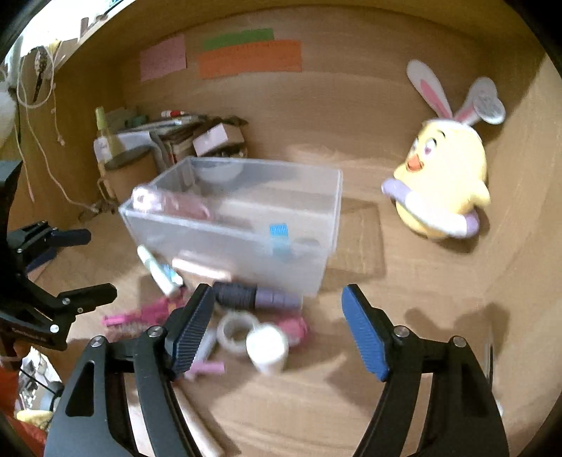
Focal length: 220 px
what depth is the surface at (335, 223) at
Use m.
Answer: Depth: 0.191 m.
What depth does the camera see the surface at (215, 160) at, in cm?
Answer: Depth: 32.4 cm.
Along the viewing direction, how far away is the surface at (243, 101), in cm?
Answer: Depth: 35.3 cm.
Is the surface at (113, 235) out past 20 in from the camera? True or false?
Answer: False
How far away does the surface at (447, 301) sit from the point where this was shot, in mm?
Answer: About 191 mm from the camera.
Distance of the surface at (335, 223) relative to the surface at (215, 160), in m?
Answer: Around 0.228 m, point to point.
